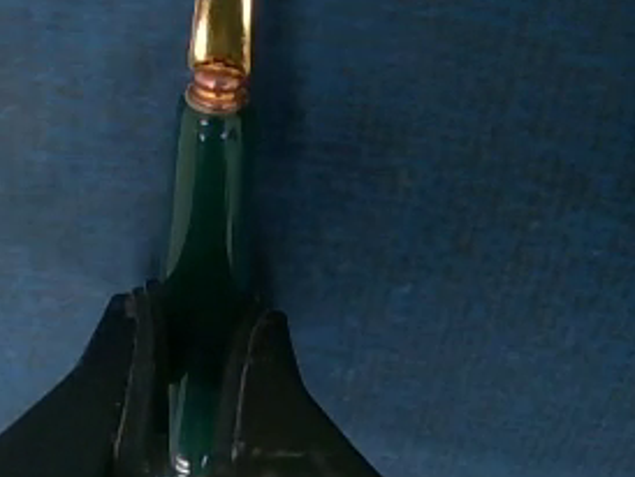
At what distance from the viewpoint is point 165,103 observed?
13.2cm

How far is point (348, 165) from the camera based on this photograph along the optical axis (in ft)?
0.443

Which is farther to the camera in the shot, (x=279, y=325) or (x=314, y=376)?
(x=314, y=376)

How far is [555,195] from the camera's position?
0.134 meters

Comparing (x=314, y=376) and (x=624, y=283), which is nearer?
(x=624, y=283)

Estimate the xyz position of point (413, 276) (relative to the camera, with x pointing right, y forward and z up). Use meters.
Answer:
(0.015, 0.146, -0.006)

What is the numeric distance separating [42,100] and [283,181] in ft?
0.126

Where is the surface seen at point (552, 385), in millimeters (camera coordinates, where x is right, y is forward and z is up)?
(39, 158, -25)

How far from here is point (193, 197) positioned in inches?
5.12

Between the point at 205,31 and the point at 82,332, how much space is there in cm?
6.9

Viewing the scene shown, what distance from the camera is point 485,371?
15.8 centimetres

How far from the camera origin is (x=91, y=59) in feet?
0.422

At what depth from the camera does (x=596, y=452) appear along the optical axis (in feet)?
0.547

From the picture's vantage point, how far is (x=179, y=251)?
5.31 inches

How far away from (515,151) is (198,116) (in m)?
0.045

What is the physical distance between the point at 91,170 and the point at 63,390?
48mm

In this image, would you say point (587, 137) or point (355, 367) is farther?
point (355, 367)

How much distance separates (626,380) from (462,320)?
0.096 feet

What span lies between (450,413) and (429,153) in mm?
55

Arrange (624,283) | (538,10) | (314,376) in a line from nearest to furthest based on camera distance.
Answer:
(538,10)
(624,283)
(314,376)

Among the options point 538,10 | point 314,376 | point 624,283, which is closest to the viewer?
point 538,10

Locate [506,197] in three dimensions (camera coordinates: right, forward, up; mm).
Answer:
(27, 136, 6)

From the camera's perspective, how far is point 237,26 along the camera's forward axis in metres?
0.118
